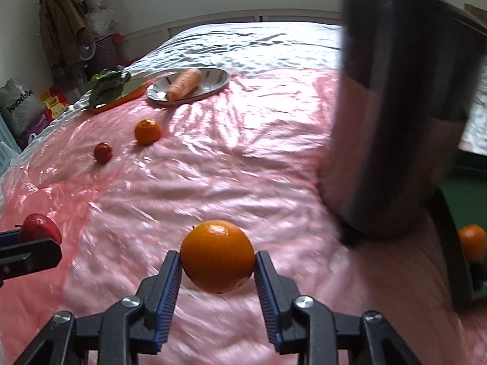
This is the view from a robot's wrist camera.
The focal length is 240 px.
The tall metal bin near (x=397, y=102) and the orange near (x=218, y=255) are 6 inches apart.
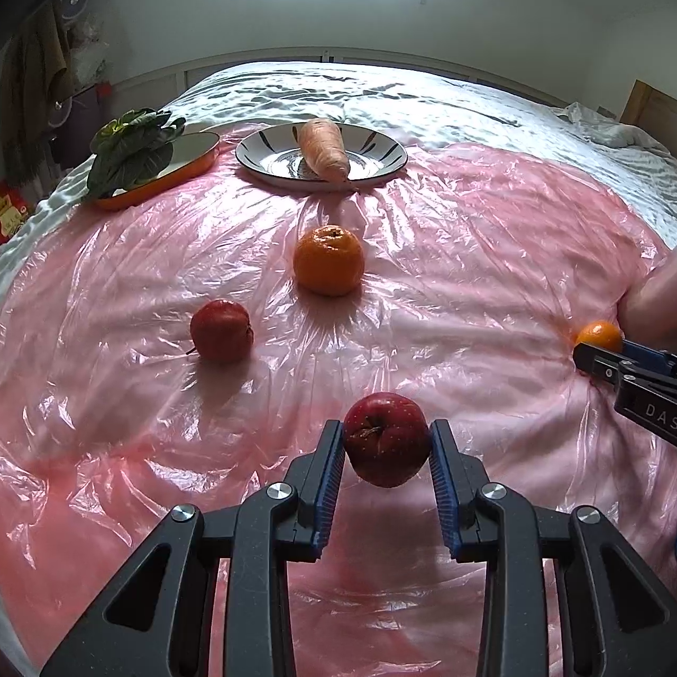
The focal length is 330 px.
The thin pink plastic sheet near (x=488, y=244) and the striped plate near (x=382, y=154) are 8 inches apart.
